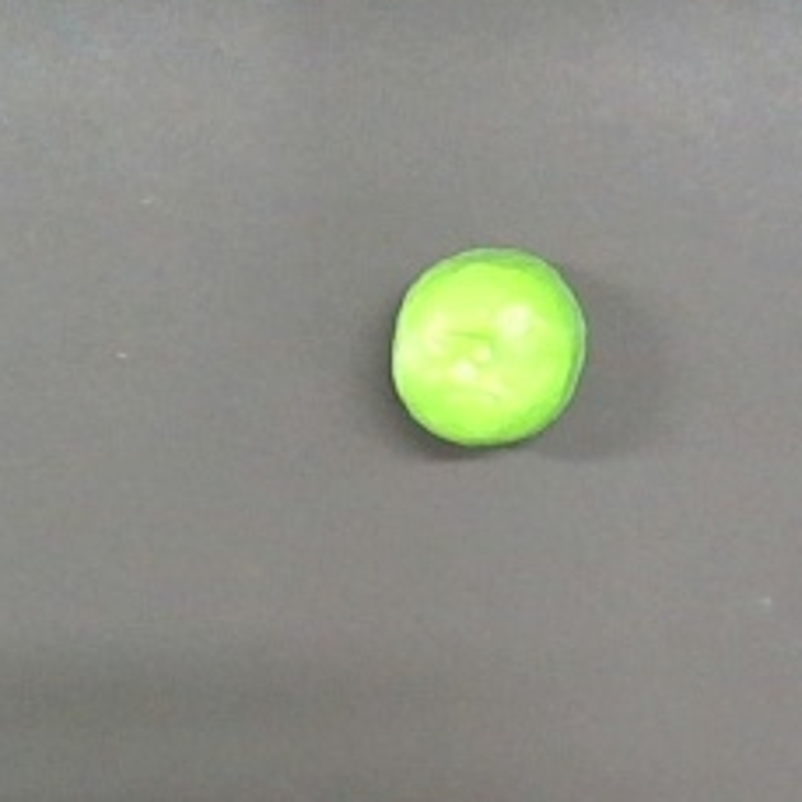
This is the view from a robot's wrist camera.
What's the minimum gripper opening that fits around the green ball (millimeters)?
About 69 mm.

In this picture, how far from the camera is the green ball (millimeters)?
About 480 mm.

